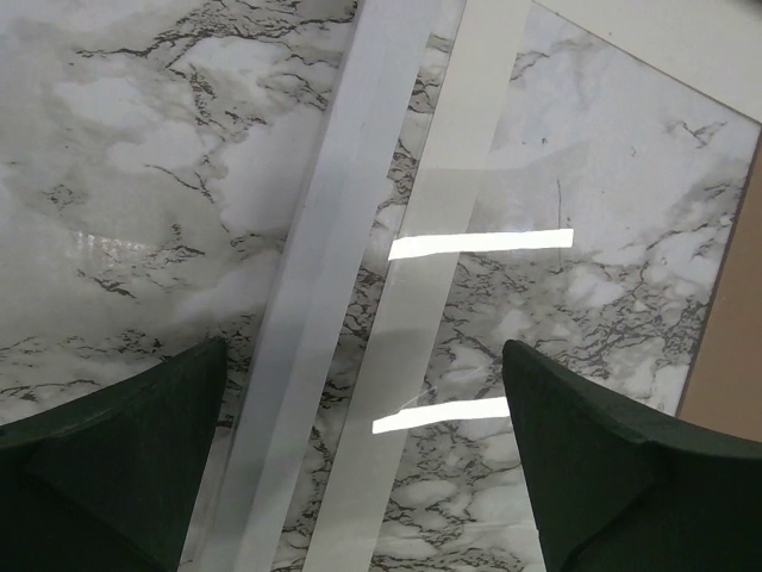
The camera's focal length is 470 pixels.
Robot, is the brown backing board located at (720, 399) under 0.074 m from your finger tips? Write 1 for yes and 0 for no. 0
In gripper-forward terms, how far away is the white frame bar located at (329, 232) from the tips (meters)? 0.037 m
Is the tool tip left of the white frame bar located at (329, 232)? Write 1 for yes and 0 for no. 0
